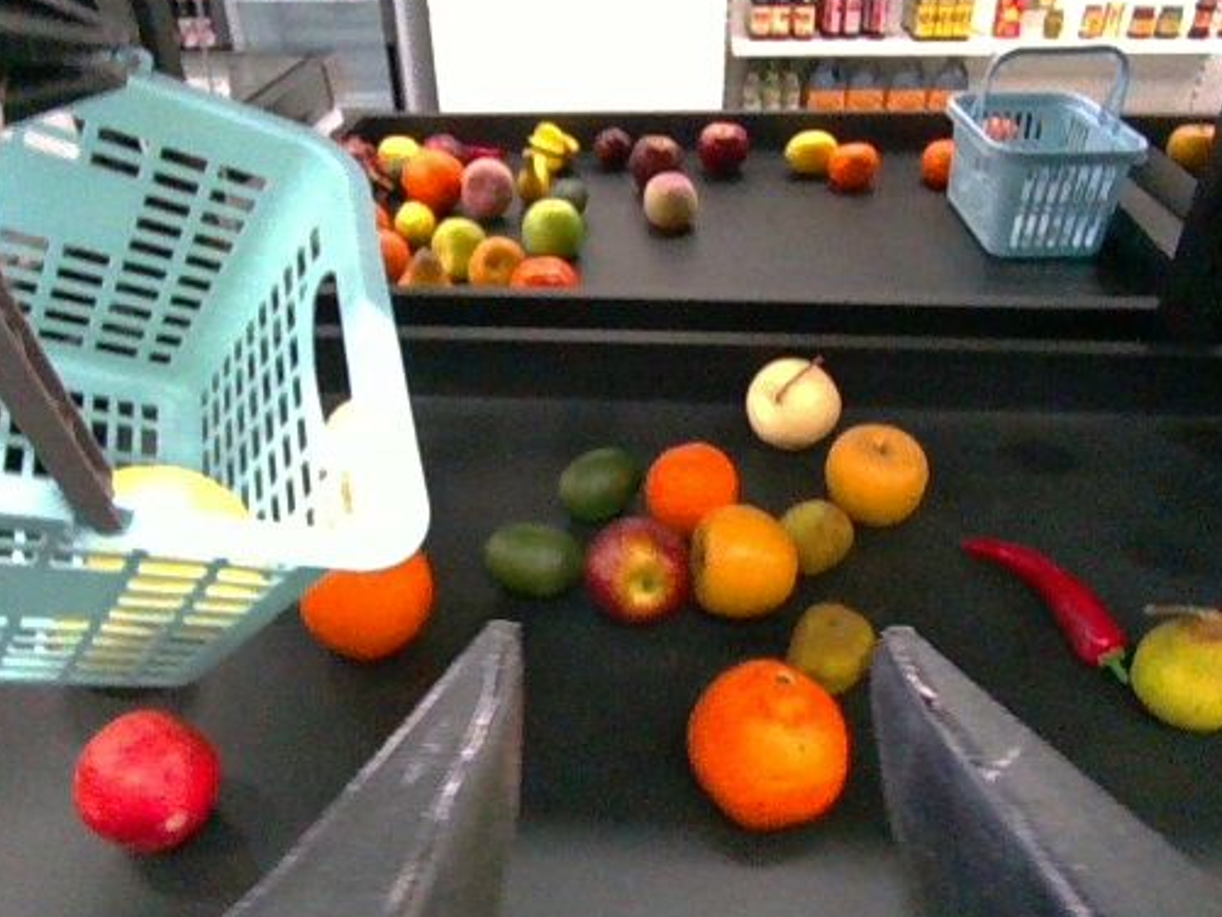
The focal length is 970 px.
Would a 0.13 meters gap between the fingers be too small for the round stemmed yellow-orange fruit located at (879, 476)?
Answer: no
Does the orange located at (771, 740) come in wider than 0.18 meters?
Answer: no
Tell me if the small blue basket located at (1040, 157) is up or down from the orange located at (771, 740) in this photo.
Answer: up
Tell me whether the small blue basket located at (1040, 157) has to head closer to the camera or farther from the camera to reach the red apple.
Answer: closer
